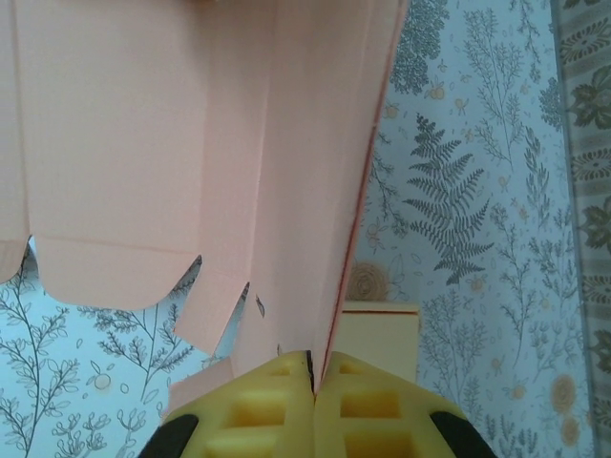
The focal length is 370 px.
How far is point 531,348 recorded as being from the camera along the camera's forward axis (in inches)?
14.70

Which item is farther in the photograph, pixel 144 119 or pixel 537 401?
pixel 537 401

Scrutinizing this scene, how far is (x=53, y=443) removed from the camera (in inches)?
8.59

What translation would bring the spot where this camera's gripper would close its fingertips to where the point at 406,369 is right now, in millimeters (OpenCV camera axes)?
(69, 66, 174)

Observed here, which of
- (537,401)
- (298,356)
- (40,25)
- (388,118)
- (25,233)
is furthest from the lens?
(537,401)

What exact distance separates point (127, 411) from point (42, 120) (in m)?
0.179

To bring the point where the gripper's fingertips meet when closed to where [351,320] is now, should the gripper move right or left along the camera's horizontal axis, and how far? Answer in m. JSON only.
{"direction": "right", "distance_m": 0.028}

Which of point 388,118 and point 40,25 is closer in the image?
point 40,25

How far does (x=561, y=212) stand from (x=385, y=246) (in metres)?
0.232

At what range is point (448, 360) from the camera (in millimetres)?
332

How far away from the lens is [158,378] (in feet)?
0.793

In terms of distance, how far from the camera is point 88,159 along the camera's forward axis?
0.202m

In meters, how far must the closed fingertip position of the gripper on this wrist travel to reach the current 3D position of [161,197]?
0.160

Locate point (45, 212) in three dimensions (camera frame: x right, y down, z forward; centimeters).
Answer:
(-14.7, -0.9, 20.6)

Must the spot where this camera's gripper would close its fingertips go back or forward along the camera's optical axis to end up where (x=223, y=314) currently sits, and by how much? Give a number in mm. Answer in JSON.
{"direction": "forward", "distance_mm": 124}

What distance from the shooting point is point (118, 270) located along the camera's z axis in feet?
0.726

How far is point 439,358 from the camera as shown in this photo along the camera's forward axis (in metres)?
0.329

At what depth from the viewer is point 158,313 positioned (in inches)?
9.62

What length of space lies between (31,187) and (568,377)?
502 millimetres

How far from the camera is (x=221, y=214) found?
8.54 inches

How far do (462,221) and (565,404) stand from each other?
232 mm

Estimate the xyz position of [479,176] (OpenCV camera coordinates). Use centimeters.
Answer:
(16.6, -5.0, 35.9)

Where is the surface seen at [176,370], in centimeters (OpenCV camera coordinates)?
(-8.8, 9.4, 24.6)

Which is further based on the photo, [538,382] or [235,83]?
[538,382]

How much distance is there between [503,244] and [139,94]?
34.1cm

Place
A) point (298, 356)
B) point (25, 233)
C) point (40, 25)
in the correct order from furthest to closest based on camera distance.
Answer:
point (25, 233), point (40, 25), point (298, 356)

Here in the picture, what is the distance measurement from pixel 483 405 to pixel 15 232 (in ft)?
1.284
